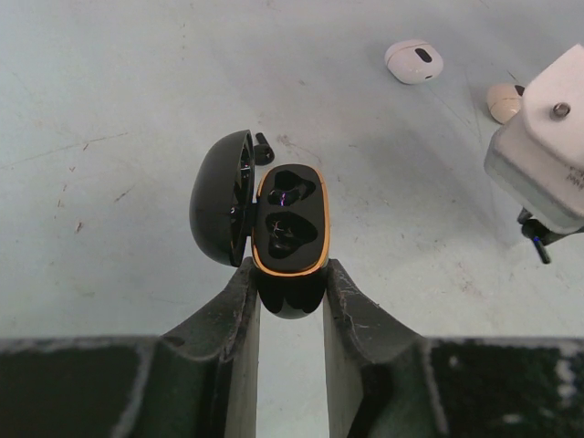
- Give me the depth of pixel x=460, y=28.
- 44 cm.
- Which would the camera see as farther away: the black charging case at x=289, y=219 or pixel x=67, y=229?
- Pixel x=67, y=229.
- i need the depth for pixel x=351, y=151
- 31 cm.
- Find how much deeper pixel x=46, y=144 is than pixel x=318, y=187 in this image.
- 13 cm.
